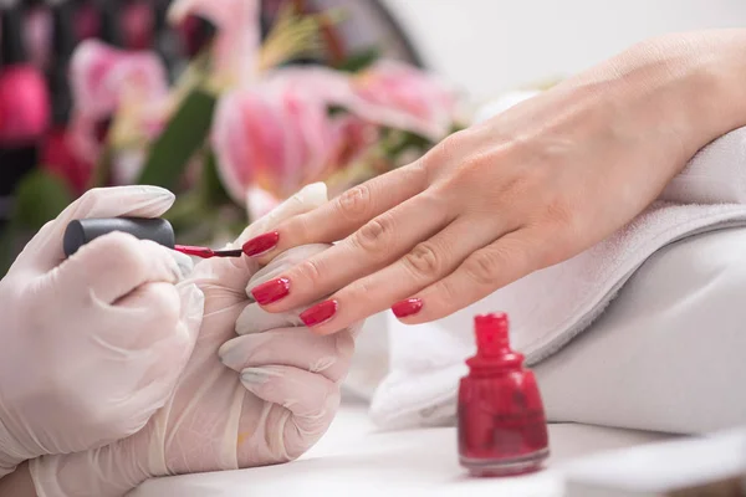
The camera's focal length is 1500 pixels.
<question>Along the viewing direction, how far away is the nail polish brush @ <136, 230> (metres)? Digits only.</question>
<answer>0.55</answer>
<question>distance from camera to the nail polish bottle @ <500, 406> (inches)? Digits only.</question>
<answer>20</answer>
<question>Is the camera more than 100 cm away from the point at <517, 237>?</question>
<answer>no</answer>
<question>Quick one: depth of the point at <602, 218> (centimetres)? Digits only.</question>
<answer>60</answer>
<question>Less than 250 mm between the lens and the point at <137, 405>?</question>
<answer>no</answer>
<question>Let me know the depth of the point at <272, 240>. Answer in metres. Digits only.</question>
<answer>0.59</answer>
